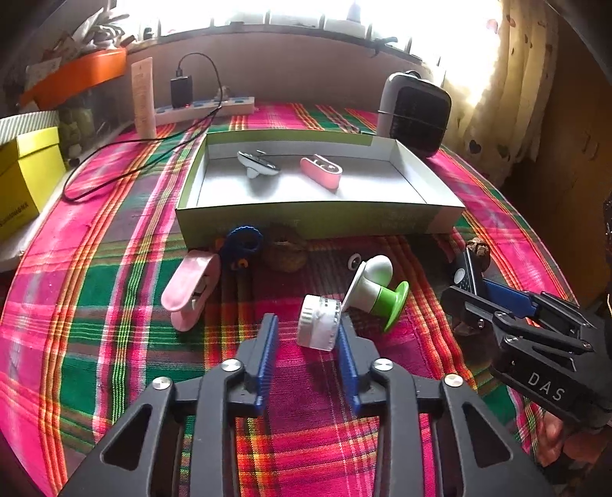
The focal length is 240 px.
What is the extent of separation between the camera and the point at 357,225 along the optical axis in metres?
0.172

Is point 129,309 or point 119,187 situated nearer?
point 129,309

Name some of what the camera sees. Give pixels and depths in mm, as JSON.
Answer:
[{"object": "white cap", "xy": [319, 323], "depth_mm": 106}]

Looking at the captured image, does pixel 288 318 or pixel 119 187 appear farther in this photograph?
pixel 119 187

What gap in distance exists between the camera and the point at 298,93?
503 millimetres

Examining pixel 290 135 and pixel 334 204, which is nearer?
pixel 334 204

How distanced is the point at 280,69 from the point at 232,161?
0.416m

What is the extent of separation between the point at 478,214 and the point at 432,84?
21.3cm

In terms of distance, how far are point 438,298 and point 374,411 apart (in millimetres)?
121

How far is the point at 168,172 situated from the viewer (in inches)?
8.80

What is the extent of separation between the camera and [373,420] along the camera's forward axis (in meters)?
0.098

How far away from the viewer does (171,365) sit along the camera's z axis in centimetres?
10.4

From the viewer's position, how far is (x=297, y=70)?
45.7 centimetres

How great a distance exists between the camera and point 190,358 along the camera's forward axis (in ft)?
0.358

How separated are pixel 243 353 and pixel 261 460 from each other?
0.058m

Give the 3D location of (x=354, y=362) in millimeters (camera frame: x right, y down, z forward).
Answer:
(18, 38, 79)

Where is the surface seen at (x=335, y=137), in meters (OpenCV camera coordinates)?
(0.035, -0.147, 0.255)

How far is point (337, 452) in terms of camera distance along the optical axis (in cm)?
8.6
